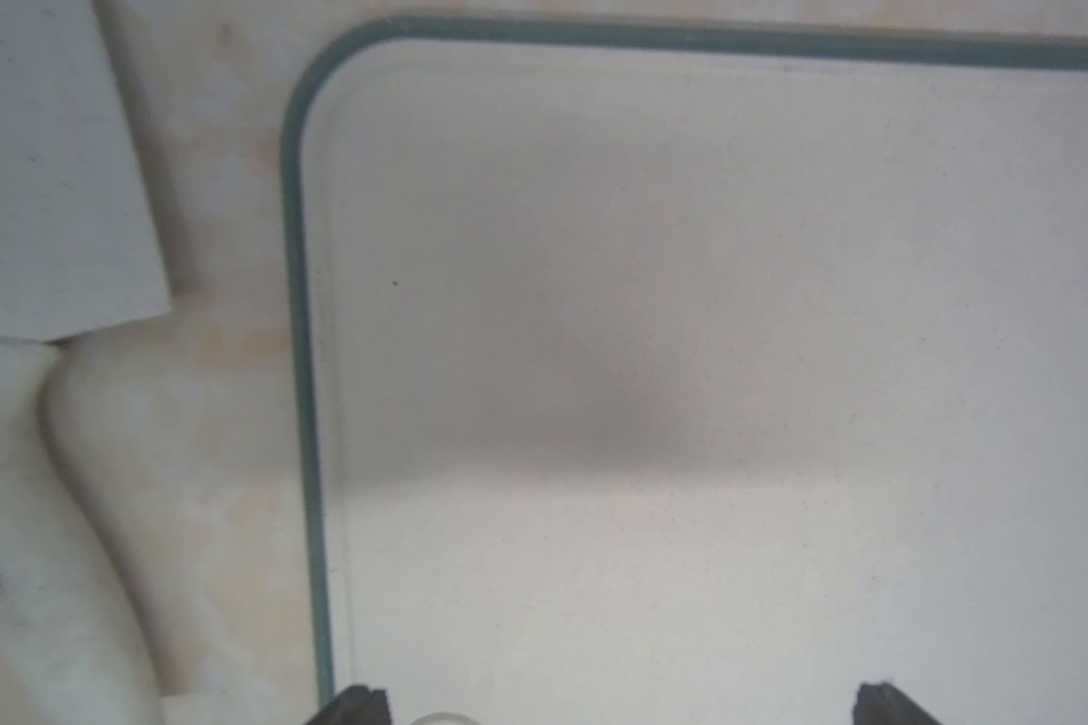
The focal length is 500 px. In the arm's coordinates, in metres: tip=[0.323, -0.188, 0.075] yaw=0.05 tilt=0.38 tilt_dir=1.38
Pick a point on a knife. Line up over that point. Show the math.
Knife: pixel (18, 217)
Going straight down, the gripper lands at: (574, 550)
Error right in the image ~ -0.147 m
Error up in the image ~ 0.093 m
Image right, in the arm's axes = (cos(yaw), sin(yaw)) = (cos(0.05), sin(0.05)) = (0.999, 0.050)
Image up, in the arm's axes = (-sin(yaw), cos(yaw)) = (-0.050, 0.999)
Move = error right * image right + error up * image up = -0.147 * (0.999, 0.050) + 0.093 * (-0.050, 0.999) = (-0.152, 0.086) m
New position = tip + move = (0.323, -0.188) + (-0.152, 0.086) = (0.171, -0.102) m
Distance to move = sqrt((-0.152)**2 + 0.086**2) = 0.175 m
Already lined up (within 0.02 m)? 0.175 >= 0.02, so no
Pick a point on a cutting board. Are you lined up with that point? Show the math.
Cutting board: pixel (722, 333)
Going straight down, the gripper lands at: (574, 550)
Error right in the image ~ 0.045 m
Error up in the image ~ 0.063 m
Image right, in the arm's axes = (cos(yaw), sin(yaw)) = (cos(0.05), sin(0.05)) = (0.999, 0.050)
Image up, in the arm's axes = (-sin(yaw), cos(yaw)) = (-0.050, 0.999)
Move = error right * image right + error up * image up = 0.045 * (0.999, 0.050) + 0.063 * (-0.050, 0.999) = (0.042, 0.065) m
New position = tip + move = (0.323, -0.188) + (0.042, 0.065) = (0.365, -0.123) m
Distance to move = sqrt(0.042**2 + 0.065**2) = 0.077 m
Lined up (within 0.02 m)? 0.077 >= 0.02, so no
